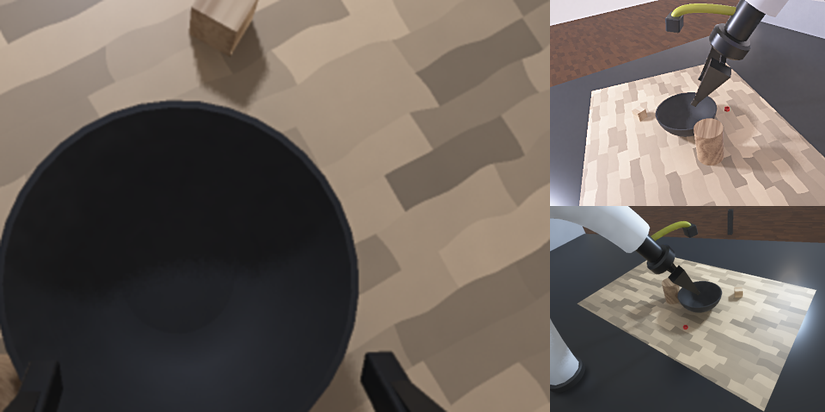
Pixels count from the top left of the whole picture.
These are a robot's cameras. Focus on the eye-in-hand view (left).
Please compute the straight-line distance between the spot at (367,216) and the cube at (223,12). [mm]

Roughly 121 mm

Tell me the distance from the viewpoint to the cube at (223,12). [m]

Roughly 0.217 m

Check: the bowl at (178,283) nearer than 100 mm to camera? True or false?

False

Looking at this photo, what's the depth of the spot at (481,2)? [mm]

Roughly 278 mm

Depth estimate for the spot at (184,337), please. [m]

Roughly 0.209 m

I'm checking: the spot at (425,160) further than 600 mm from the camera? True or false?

False

